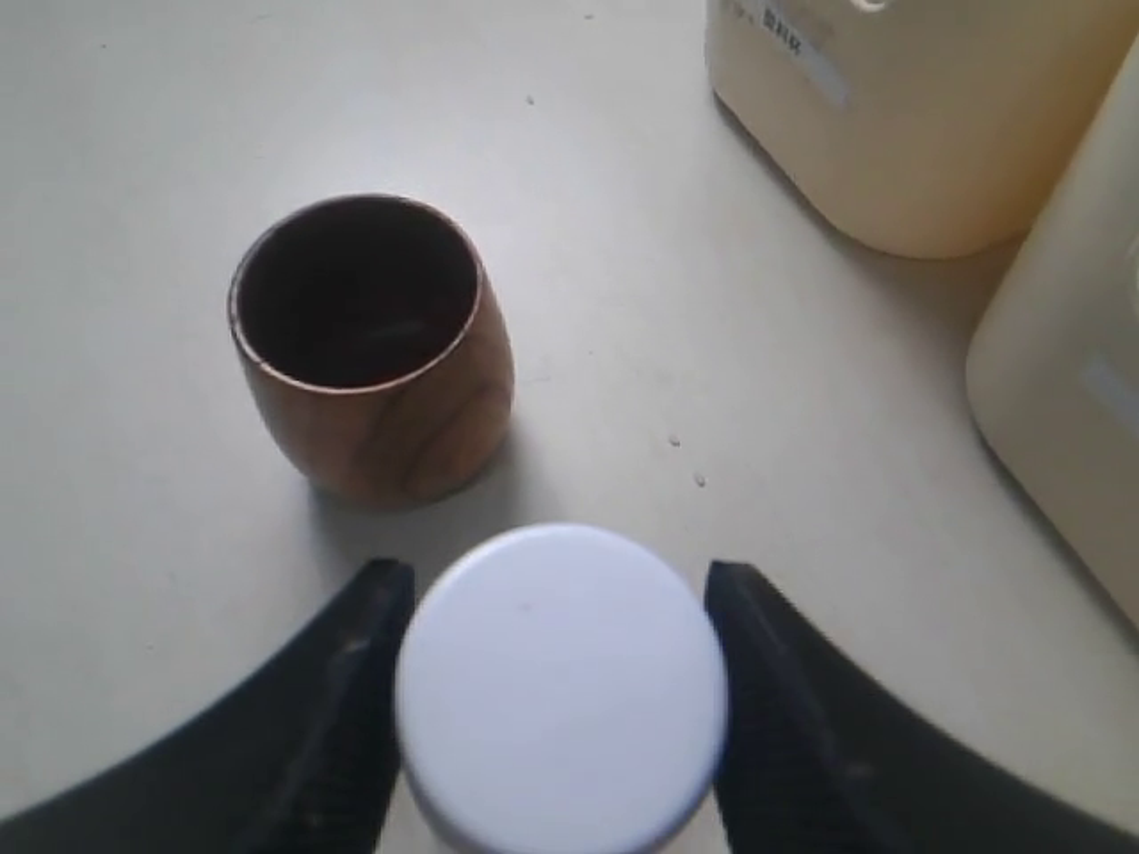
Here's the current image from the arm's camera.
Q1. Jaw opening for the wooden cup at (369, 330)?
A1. Something like 0.067 m.

